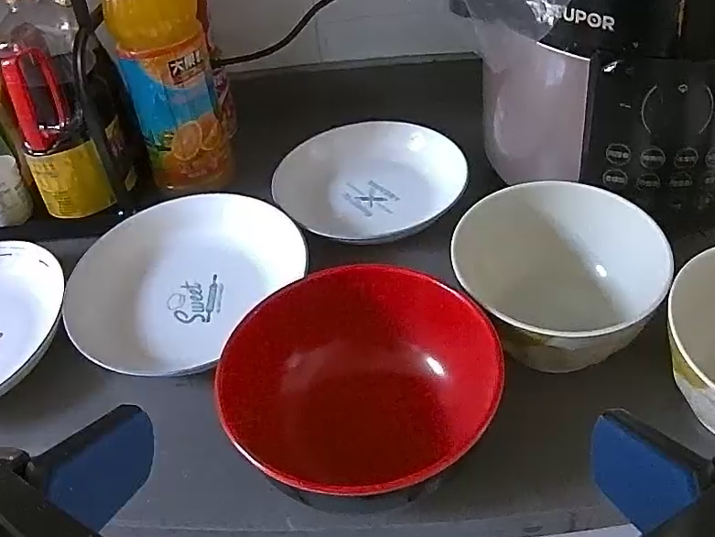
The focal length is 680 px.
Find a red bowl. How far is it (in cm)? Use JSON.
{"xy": [360, 377], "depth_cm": 46.3}
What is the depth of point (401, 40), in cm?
74.5
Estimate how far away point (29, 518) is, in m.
0.069
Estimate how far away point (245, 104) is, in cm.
77.2
